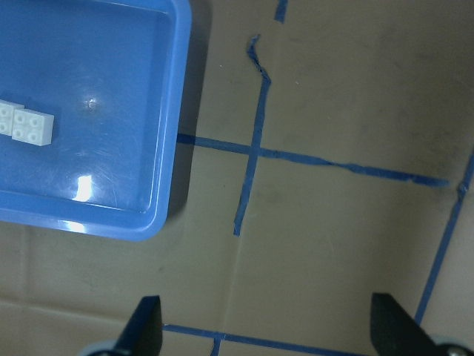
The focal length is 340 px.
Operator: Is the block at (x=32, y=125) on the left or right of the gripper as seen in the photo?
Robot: Left
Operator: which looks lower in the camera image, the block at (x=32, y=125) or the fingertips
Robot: The fingertips
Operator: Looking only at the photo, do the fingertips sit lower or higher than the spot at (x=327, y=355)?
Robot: Higher
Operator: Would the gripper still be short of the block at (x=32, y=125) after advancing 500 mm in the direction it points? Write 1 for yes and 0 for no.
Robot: 0
